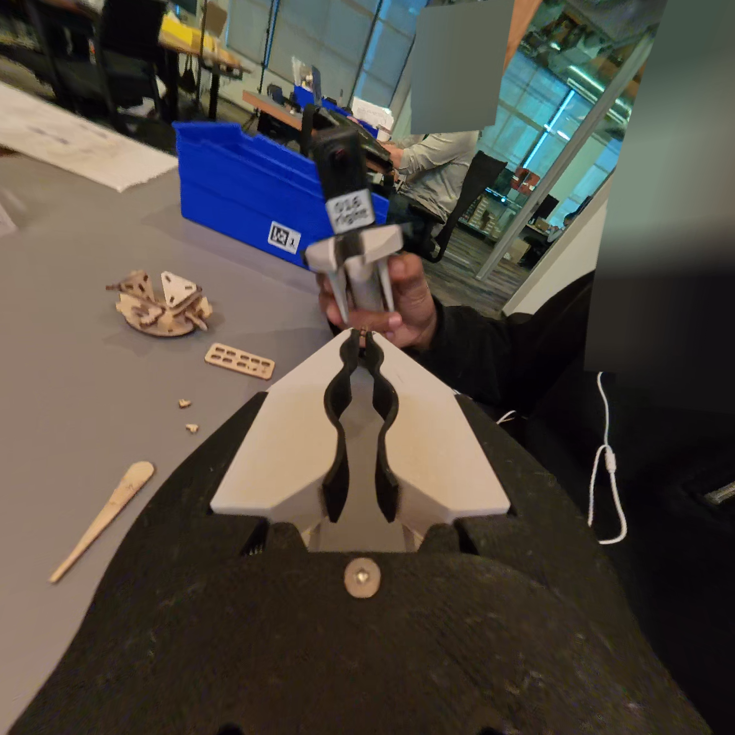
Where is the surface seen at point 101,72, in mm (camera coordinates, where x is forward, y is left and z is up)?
(1429, 1234, 1369)

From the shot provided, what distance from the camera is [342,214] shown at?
0.953ft

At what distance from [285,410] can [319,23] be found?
7043 mm

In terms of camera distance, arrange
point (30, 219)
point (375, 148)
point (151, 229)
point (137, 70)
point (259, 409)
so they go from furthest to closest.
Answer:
point (137, 70) → point (375, 148) → point (151, 229) → point (30, 219) → point (259, 409)

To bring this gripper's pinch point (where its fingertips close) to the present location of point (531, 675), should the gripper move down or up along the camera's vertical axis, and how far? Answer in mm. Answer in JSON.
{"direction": "down", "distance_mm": 55}

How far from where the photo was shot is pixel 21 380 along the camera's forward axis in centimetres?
18.3

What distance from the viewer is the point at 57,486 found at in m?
0.155

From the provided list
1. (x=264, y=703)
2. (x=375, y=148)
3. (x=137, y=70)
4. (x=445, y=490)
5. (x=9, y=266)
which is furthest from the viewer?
(x=137, y=70)

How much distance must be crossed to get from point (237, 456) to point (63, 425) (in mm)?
173

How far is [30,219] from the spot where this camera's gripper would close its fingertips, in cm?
36.4

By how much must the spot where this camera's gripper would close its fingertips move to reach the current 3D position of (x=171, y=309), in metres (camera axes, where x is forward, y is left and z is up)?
(0.113, 0.169, 0.036)

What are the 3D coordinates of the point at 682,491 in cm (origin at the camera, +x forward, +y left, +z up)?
(20.5, -21.0, -8.2)

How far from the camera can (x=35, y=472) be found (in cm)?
15.5

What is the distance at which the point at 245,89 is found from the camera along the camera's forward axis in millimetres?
4698

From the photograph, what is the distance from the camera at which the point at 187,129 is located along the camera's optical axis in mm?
371

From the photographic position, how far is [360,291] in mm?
261

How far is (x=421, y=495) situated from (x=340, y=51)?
7.001 m

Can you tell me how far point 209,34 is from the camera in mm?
3149

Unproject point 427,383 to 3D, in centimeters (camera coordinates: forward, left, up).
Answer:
(10.1, -2.0, -0.5)

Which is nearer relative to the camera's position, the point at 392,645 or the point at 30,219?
the point at 392,645

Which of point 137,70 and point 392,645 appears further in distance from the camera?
point 137,70

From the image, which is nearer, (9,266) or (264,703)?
(264,703)

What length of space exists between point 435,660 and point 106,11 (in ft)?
7.526

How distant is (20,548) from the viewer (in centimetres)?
13.4

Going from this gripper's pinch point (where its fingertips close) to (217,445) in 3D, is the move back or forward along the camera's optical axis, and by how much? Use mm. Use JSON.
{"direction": "back", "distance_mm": 74}

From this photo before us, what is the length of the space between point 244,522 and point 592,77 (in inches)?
226.81
